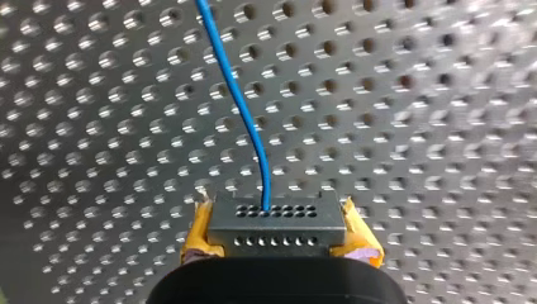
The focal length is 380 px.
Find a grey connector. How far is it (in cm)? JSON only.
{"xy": [279, 233], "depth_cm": 11.4}
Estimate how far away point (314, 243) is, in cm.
11.5
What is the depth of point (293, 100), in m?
0.21
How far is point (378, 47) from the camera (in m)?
0.20
